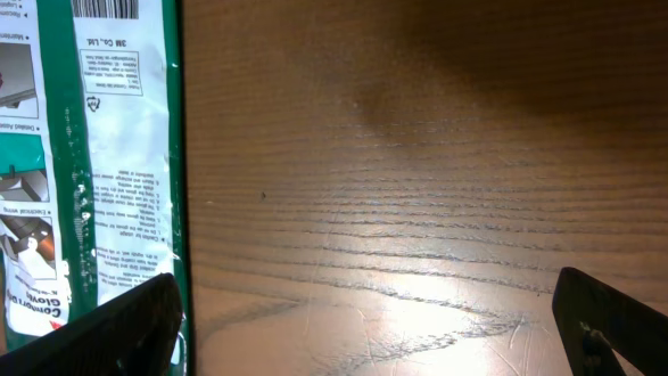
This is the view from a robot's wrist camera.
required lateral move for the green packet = left
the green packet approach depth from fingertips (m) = 0.110
